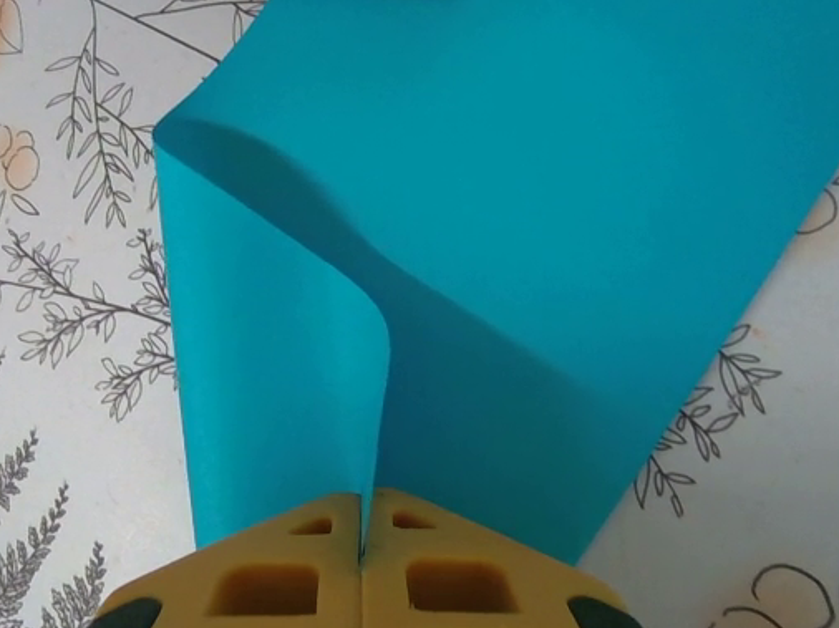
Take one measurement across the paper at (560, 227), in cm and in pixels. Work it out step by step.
Physical span ≈ 10.0 cm
Opposite edges: (163, 227), (798, 227)
Apparent span = 798 - 163 = 635 px
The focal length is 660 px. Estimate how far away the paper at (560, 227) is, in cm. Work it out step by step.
Depth = focal length × physical span / apparent span = 660 × 10.0 / 635 = 10.4 cm
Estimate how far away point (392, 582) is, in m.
0.067
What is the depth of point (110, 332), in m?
0.123
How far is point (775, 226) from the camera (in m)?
0.089
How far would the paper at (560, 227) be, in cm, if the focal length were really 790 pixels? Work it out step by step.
Depth = focal length × physical span / apparent span = 790 × 10.0 / 635 = 12.4 cm
